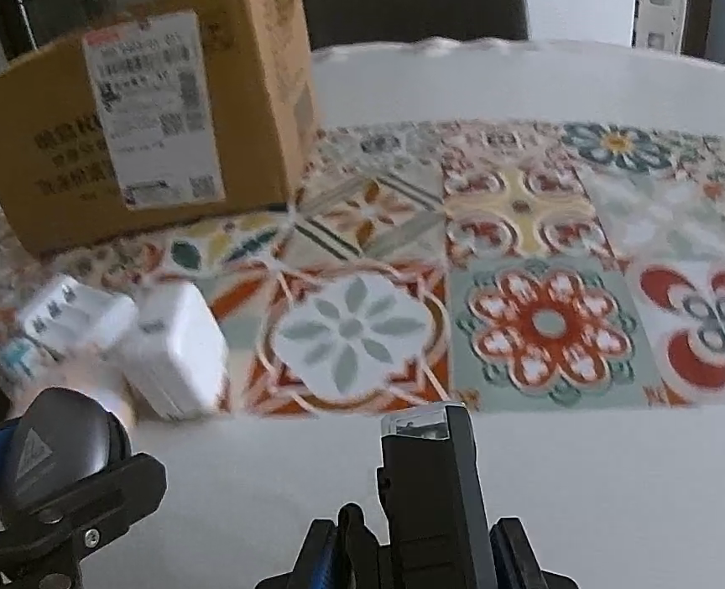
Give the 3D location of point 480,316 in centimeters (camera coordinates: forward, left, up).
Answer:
(23.6, -5.4, -1.0)

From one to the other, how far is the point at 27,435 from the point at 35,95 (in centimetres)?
23.6

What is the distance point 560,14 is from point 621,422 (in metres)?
1.481

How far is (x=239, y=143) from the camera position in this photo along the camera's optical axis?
30.1 cm

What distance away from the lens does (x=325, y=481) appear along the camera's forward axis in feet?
0.601

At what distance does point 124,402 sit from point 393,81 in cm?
43.0

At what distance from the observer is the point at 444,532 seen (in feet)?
0.304

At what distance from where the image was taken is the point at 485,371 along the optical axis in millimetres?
210

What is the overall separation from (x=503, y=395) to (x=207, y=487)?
125 millimetres

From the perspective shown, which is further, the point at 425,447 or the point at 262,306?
the point at 262,306

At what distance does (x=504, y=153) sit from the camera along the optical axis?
14.13 inches

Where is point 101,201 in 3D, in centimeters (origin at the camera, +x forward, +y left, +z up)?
(32.4, 18.0, 7.2)

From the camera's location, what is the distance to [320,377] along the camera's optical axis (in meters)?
0.222

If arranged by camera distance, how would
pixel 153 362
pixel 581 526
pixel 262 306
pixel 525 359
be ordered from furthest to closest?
pixel 262 306 → pixel 525 359 → pixel 153 362 → pixel 581 526

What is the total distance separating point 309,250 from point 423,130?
0.172 m

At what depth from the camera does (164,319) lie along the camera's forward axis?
198mm

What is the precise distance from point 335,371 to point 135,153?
0.653 ft

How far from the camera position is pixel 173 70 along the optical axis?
0.872 ft

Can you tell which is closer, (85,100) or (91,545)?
(91,545)

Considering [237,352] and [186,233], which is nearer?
[237,352]

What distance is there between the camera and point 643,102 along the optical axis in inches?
17.11

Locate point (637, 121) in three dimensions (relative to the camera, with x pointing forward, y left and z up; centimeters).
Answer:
(39.6, -23.4, 16.6)

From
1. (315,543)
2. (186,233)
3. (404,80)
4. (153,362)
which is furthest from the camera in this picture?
(404,80)
